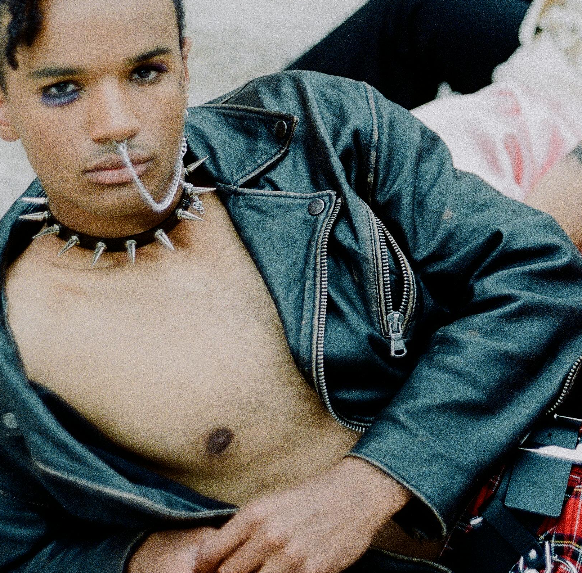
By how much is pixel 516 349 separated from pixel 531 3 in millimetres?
1784

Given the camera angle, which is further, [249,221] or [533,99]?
[533,99]

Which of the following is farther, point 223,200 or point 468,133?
point 468,133

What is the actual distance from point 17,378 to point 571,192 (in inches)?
46.4

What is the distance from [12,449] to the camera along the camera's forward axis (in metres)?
2.16

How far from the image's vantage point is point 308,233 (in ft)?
7.65

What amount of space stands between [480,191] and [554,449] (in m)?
0.41

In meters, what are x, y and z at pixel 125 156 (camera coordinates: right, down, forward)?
(-0.23, -0.18, 2.18)

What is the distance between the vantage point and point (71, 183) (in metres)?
2.22

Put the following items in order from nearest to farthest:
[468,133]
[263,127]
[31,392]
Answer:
[31,392]
[263,127]
[468,133]

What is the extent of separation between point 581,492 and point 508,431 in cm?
15

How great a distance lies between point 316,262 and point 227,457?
31 centimetres

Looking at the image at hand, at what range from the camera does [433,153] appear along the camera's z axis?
2.44 metres

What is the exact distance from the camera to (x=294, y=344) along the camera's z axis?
7.42 feet

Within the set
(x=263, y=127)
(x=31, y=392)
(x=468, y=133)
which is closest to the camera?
(x=31, y=392)

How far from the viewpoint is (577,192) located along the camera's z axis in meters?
2.82

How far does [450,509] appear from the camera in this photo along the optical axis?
2.19 m

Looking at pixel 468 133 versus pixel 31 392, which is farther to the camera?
pixel 468 133

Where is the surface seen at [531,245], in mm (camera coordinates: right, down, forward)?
(360, -62, 2335)

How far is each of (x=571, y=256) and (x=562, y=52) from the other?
1.11 meters

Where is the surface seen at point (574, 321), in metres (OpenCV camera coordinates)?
(0.42, 0.05, 2.32)

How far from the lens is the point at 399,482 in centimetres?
216

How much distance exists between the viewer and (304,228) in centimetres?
234
